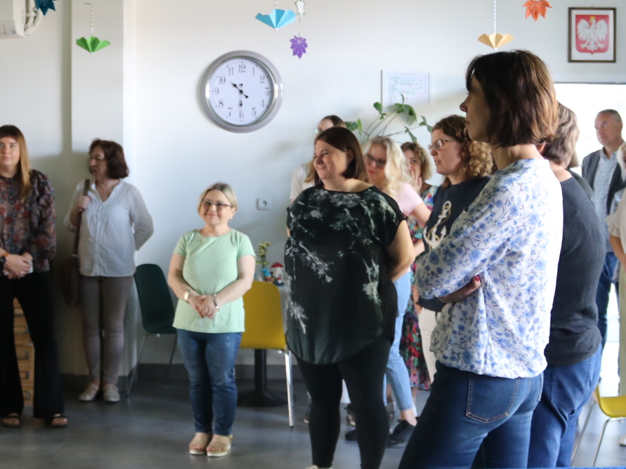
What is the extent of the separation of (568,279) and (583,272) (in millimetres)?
50

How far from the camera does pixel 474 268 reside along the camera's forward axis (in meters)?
2.26

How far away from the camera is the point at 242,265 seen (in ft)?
15.9

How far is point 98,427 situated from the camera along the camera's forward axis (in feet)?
17.4

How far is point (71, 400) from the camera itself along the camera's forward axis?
5.97m

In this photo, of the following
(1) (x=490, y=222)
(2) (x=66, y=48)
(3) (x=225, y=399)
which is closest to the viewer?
(1) (x=490, y=222)

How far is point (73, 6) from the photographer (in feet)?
21.1

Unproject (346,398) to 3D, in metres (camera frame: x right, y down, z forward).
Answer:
(0.21, 1.04, 5.96)

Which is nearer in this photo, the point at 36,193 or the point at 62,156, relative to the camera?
the point at 36,193

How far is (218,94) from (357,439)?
10.7ft

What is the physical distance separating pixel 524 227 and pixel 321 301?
1451mm

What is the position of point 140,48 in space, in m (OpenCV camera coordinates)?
(-1.26, -1.37, 6.75)

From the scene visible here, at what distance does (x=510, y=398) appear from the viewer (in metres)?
2.35

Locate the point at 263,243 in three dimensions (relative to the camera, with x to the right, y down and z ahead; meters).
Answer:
(-0.36, 0.07, 6.68)

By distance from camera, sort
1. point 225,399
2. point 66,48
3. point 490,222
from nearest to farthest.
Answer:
point 490,222
point 225,399
point 66,48

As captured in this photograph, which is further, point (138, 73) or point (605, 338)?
point (138, 73)

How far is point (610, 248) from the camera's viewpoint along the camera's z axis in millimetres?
5052

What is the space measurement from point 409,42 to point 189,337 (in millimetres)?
3131

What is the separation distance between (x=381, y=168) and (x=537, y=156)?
7.92 ft

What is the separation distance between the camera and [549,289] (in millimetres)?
2394

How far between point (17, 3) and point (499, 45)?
3371mm

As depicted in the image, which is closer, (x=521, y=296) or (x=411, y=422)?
(x=521, y=296)

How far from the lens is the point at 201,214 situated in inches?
195
